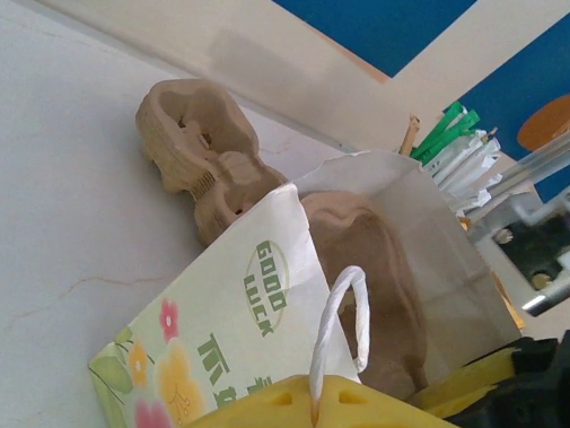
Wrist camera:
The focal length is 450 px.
> What's the z-distance of the spot at pixel x=558, y=134 from the camera (inches)? No need to be exact.
32
> How far from the camera would you say the spot at pixel x=22, y=296 is (inches)? No need to be exact.
13
> does the camera sit more than 10in from the spot at pixel x=189, y=57
Reply YES or NO.
YES
> Of the spot at pixel x=247, y=165 and the spot at pixel x=288, y=207, which has the smaller depth?
spot at pixel x=288, y=207
> What's the range from the camera to the spot at pixel x=161, y=343 (inches)? No need to be exact.
9
> the depth at the spot at pixel x=426, y=286 (inches)? No need to be exact.
10
> What's the length of the vector from the spot at pixel x=189, y=57 to the spot at pixel x=161, y=343 (inches)? No need to be exact.
18
